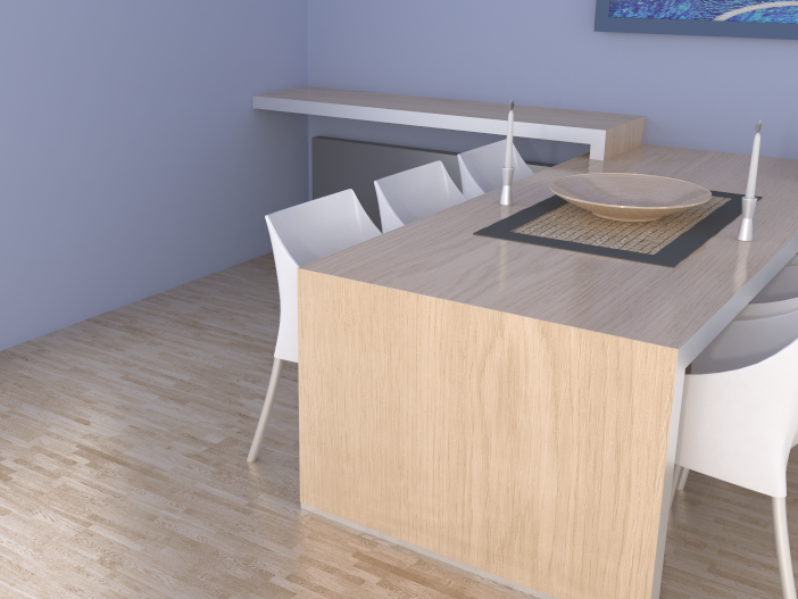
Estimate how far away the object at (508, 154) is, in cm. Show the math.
Edges: (513, 102), (505, 206)
Real span ≈ 33.9 cm
Span in the image = √((513 − 505)² + (206 − 102)²) = 104 px
Focal length ≈ 1010 px
Distance = focal length × real span / span in the image = 1010 × 33.9 / 104 = 329.2 cm
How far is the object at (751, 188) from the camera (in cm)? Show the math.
Edges: (758, 122), (744, 241)
Real span ≈ 34.3 cm
Span in the image = √((758 − 744)² + (241 − 122)²) = 120 px
Distance = focal length × real span / span in the image = 1010 × 34.3 / 120 = 288.7 cm
